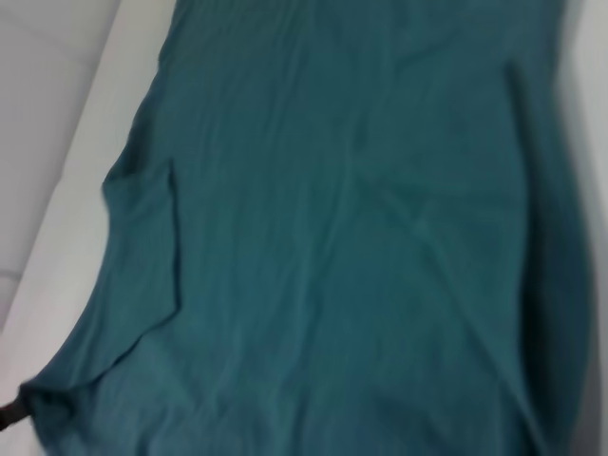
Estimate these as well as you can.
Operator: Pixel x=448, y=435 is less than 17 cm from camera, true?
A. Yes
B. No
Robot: B.
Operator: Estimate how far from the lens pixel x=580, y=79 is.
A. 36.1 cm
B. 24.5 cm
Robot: B.
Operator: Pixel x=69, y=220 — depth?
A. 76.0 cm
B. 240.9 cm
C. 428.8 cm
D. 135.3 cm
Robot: A.
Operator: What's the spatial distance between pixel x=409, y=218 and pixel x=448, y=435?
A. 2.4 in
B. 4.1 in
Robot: B.
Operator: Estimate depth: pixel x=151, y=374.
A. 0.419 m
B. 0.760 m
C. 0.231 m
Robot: A.
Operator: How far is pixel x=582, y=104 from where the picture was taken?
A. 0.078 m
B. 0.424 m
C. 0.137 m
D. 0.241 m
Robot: D.
